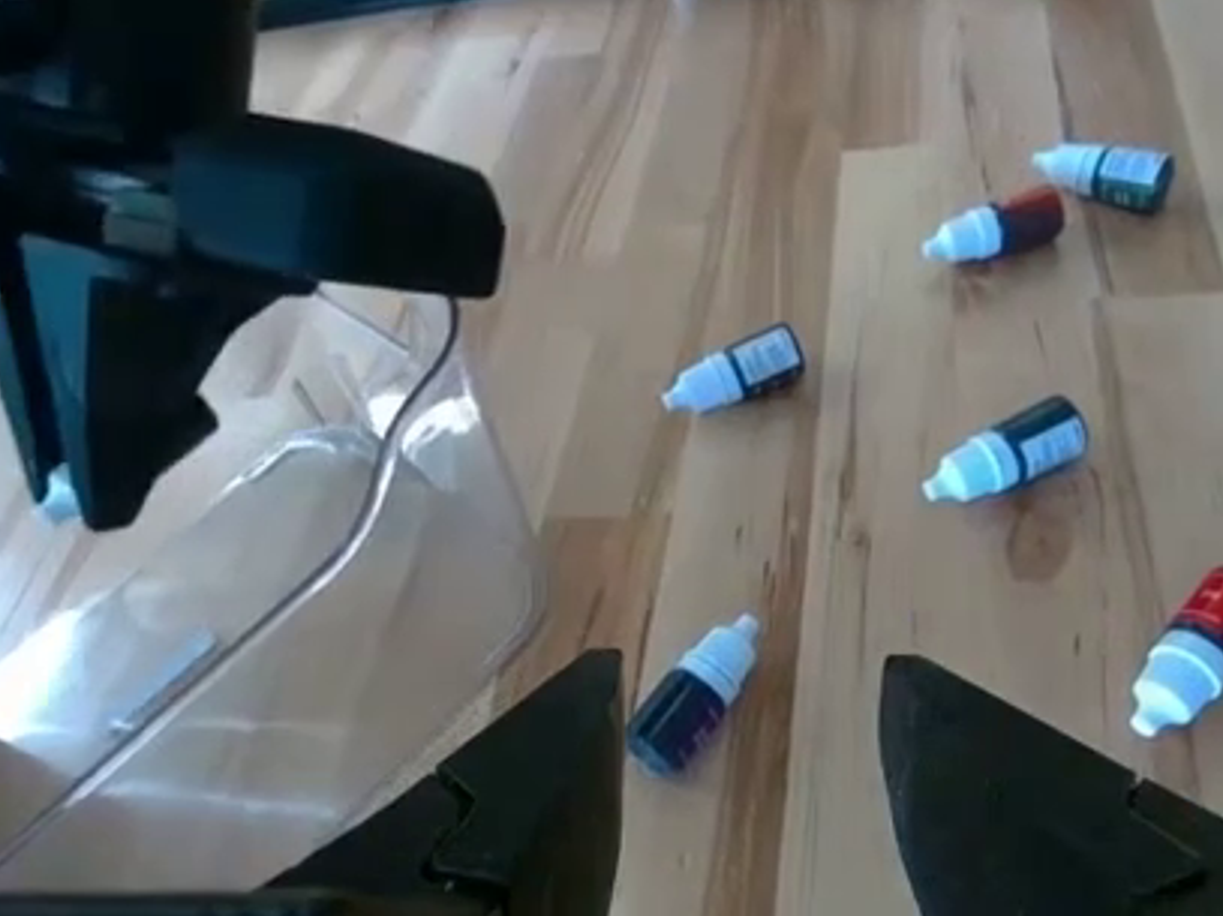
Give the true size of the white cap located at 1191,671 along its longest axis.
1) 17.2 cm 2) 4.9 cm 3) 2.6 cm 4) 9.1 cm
3)
